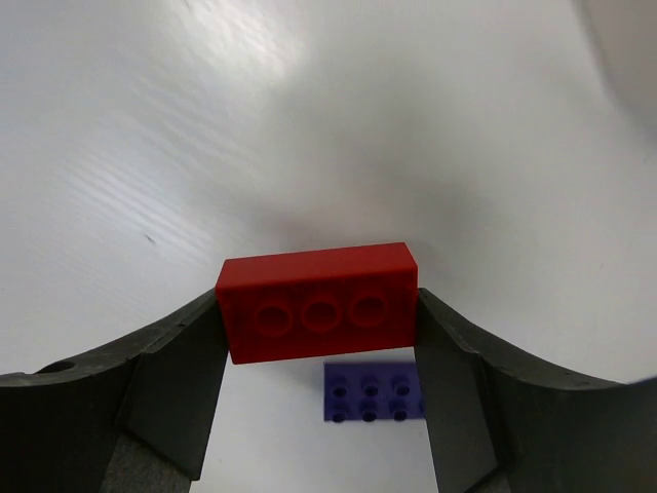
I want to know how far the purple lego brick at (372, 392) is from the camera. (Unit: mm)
203 millimetres
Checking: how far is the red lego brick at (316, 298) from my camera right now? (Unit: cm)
12.7 centimetres
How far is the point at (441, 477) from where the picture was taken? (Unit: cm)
10.3 centimetres
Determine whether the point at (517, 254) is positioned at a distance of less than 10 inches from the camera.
yep
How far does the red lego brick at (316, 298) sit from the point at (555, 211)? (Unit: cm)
12.8 centimetres
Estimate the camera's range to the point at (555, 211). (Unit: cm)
18.7 centimetres
